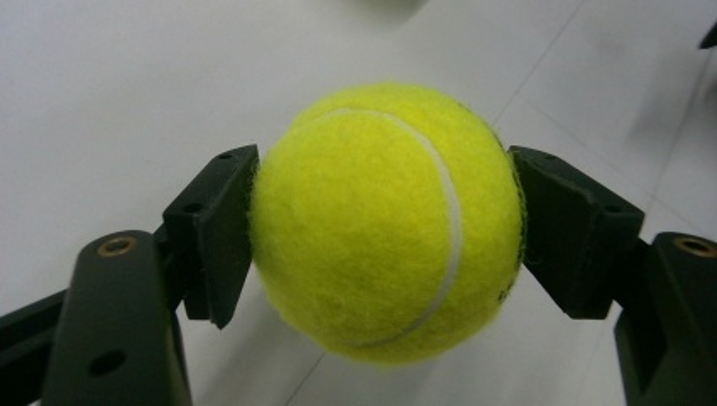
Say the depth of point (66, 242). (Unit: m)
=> roughly 0.127 metres
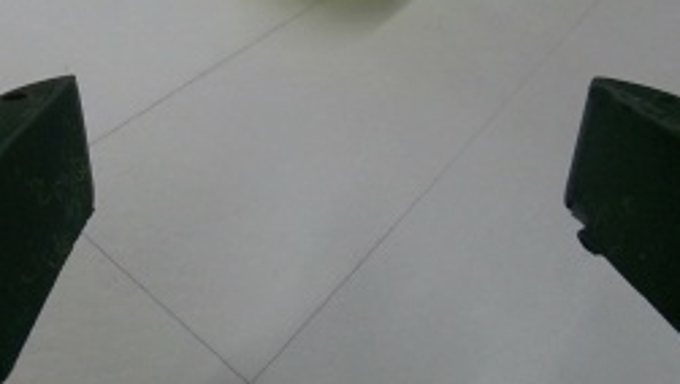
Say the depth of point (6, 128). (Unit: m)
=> roughly 0.077 metres
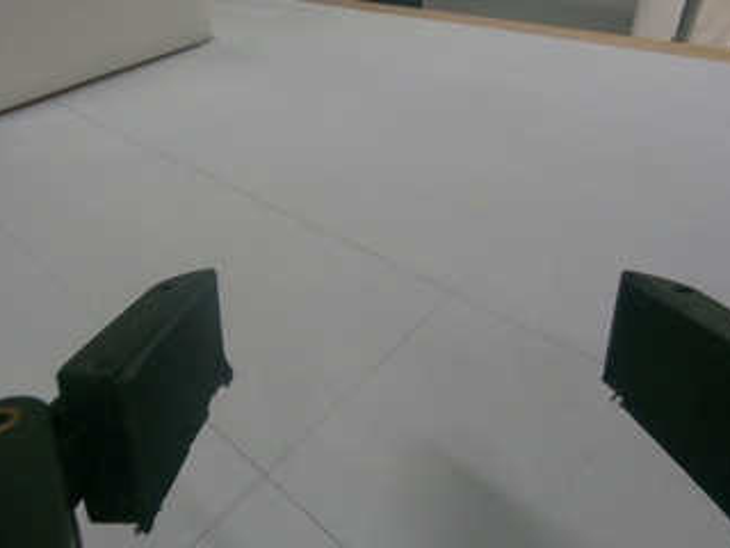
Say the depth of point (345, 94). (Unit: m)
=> roughly 0.340 metres
